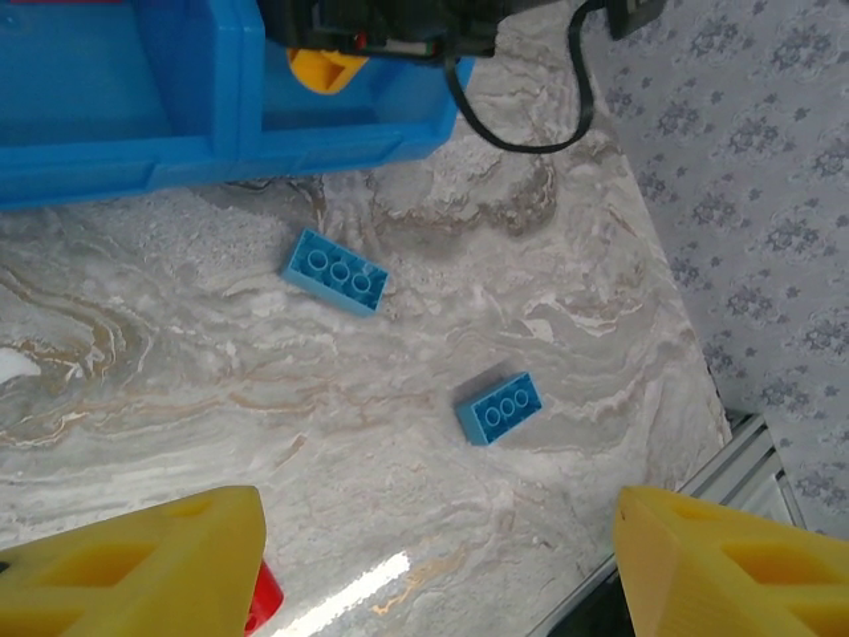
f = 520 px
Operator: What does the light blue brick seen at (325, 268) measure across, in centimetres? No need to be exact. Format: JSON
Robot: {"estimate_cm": 4}
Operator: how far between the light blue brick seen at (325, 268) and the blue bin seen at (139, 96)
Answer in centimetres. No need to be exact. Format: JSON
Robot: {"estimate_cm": 15}
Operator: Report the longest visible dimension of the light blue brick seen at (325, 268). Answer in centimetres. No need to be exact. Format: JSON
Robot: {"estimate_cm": 6}
